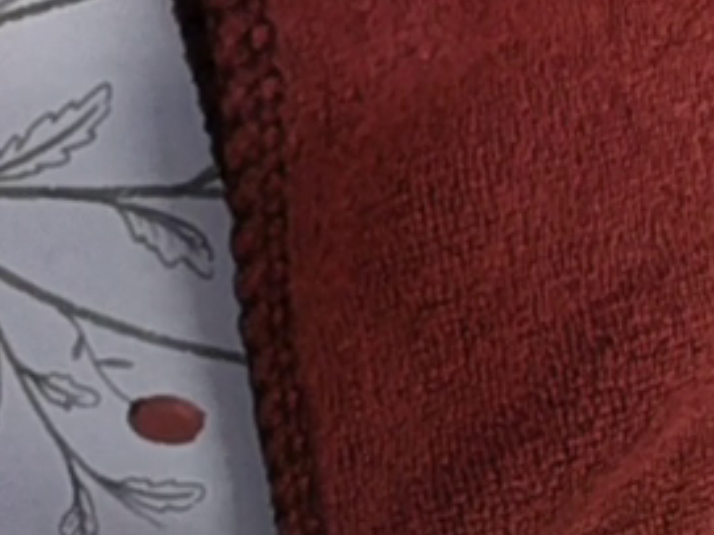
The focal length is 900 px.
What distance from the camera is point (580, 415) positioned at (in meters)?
0.11

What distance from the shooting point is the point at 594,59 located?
0.341 feet

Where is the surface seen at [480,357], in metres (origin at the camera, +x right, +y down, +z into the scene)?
(0.014, 0.010, 0.103)

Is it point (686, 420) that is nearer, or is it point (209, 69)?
point (209, 69)

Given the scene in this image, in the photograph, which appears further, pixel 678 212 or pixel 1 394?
pixel 678 212

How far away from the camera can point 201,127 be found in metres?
0.09

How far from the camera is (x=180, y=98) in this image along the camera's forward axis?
0.301ft

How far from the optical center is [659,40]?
0.11 metres

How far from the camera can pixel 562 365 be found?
0.11m

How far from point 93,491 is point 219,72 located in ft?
0.15

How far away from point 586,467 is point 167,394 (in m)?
0.05

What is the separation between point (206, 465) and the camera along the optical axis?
96 mm

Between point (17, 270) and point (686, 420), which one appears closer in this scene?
point (17, 270)

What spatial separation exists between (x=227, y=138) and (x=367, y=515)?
0.04m

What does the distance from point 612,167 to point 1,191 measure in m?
0.07

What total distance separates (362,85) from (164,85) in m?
0.02

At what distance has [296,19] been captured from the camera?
0.302 ft

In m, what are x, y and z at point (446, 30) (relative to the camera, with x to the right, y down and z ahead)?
(0.010, -0.026, 0.097)

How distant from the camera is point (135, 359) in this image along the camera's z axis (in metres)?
0.09

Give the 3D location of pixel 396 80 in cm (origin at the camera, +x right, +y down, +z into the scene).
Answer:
(0.4, -2.0, 9.7)
